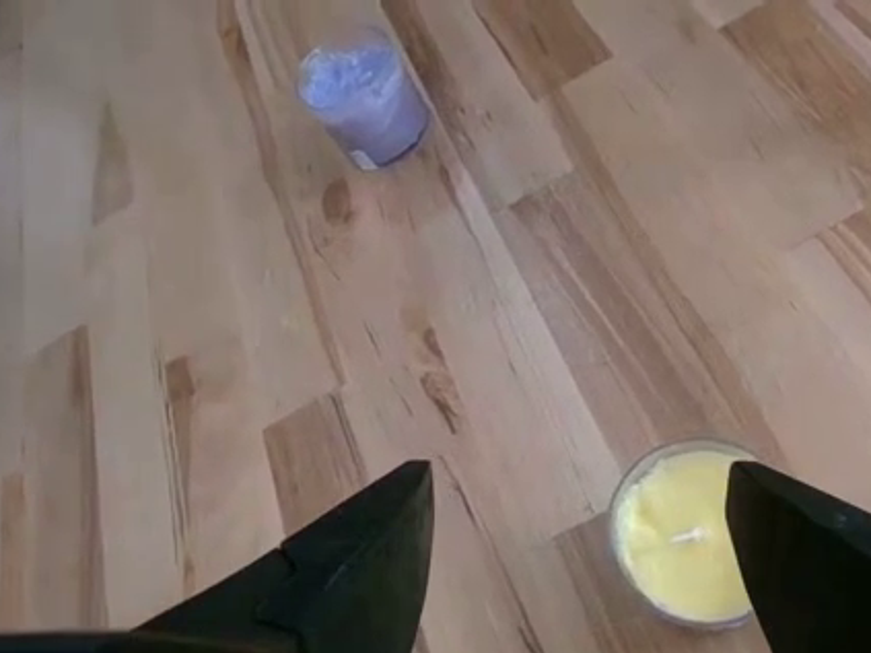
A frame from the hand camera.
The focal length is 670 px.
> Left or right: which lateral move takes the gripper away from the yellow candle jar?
Left
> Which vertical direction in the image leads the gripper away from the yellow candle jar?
Up
